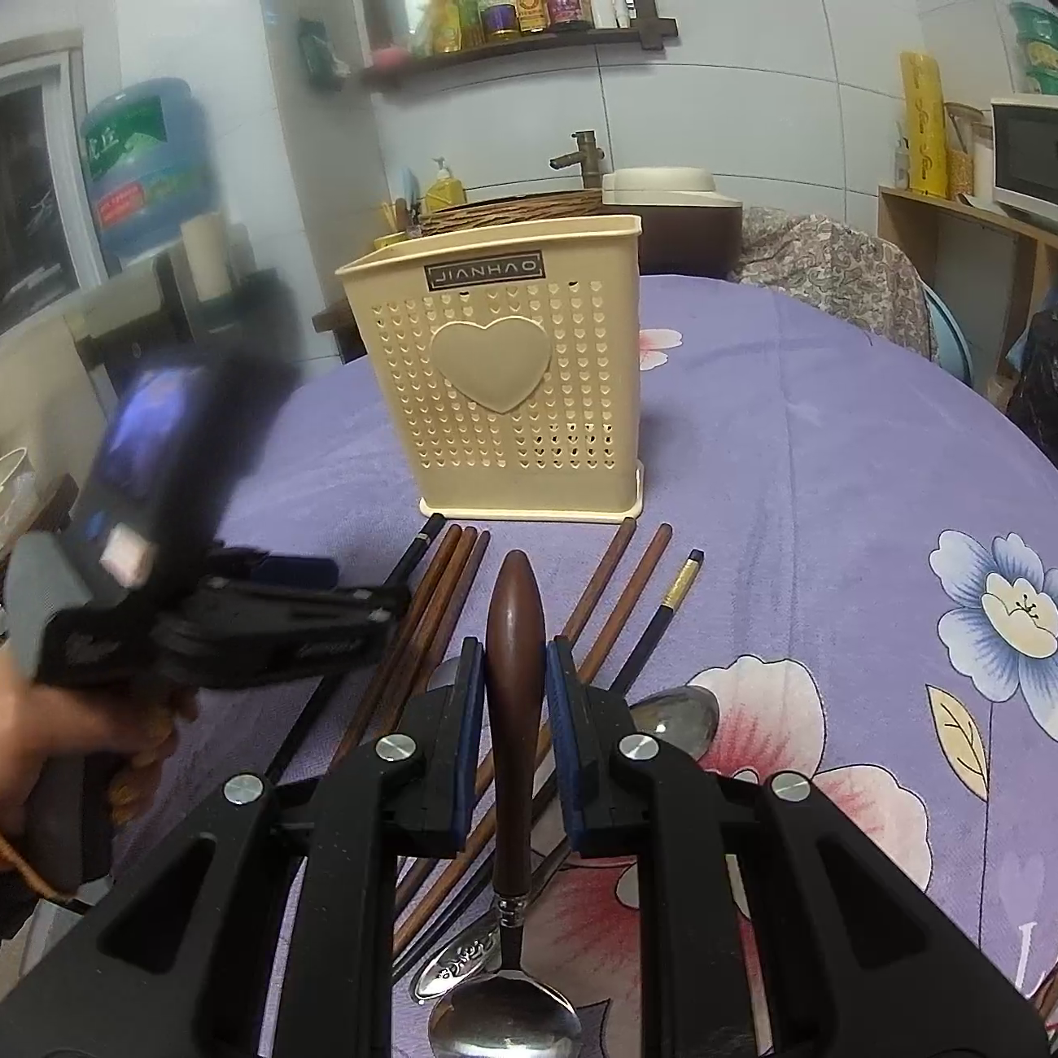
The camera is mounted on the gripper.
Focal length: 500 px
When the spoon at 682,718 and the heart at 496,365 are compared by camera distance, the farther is the heart.
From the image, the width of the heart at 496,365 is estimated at 2.0 inches.
